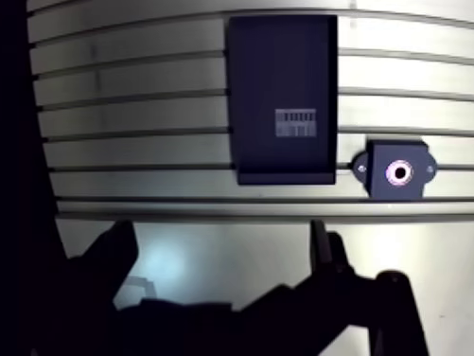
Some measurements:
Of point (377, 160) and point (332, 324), point (377, 160) is lower.
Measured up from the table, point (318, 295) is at 36.6 centimetres.
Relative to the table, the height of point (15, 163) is 5.1 centimetres.
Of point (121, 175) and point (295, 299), point (295, 299) is higher.
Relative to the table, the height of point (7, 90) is 3.8 centimetres.
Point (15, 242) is 9.7 centimetres above the table.
